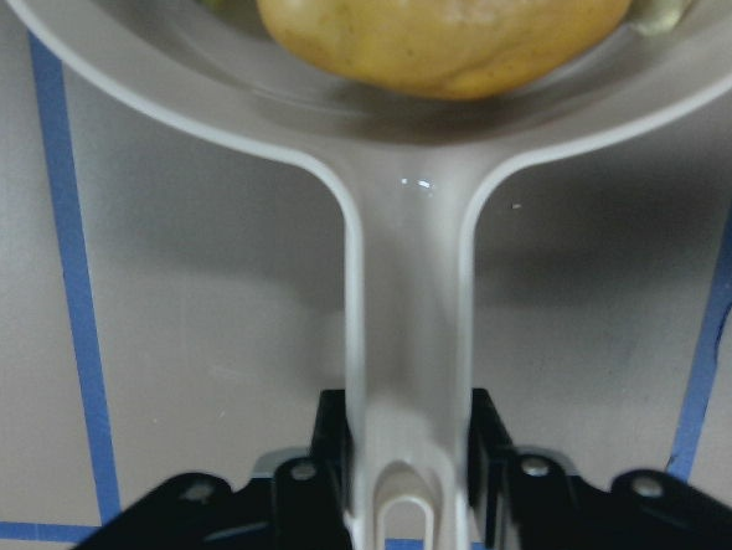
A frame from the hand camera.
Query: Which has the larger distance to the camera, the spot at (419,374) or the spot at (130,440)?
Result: spot at (130,440)
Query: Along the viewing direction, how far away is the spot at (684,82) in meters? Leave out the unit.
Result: 0.138
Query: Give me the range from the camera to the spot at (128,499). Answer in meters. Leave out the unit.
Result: 0.247
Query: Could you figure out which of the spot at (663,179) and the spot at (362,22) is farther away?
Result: spot at (663,179)
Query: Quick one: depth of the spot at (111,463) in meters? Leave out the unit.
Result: 0.241
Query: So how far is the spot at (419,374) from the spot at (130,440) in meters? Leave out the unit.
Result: 0.149
